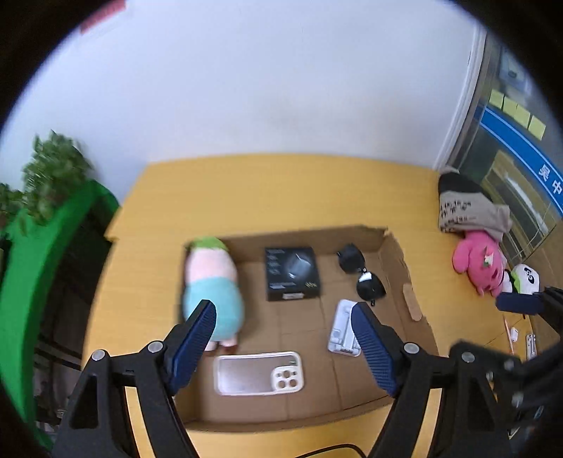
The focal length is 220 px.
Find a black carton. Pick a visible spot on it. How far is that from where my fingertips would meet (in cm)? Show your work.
Where the fingertips would meet: pixel (282, 299), depth ≈ 13.1 cm
Black carton: pixel (292, 273), depth ≈ 40.3 cm
Ahead = object depth - fingertip depth = 40.3 - 13.1 = 27.2 cm
Right of the fingertips ≈ 1.9 cm
Down from the fingertips ≈ 2.2 cm
Distance = √(ahead² + right² + down²) = √(27.2² + 1.9² + 2.2²) = 27.4 cm
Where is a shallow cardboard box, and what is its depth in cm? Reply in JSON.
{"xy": [393, 254], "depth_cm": 42.8}
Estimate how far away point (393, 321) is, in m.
0.390
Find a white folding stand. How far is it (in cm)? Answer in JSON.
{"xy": [341, 328], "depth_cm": 36.9}
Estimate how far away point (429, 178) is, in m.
0.759
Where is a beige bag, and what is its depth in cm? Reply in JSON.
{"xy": [467, 208], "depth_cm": 50.5}
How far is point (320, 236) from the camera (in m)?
0.444
